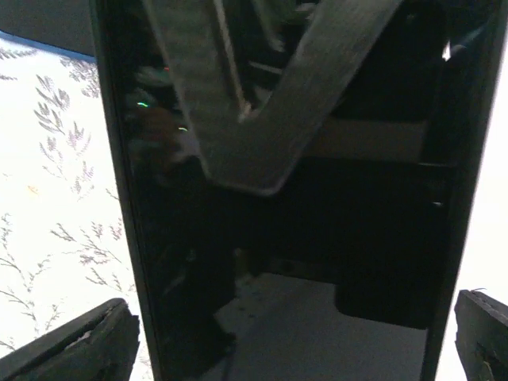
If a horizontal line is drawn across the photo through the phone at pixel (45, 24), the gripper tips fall below it.
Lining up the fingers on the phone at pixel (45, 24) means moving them 20.1cm left and 7.8cm up.
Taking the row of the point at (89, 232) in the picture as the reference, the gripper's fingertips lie below it.
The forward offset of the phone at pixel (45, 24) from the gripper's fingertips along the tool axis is 21.9cm.
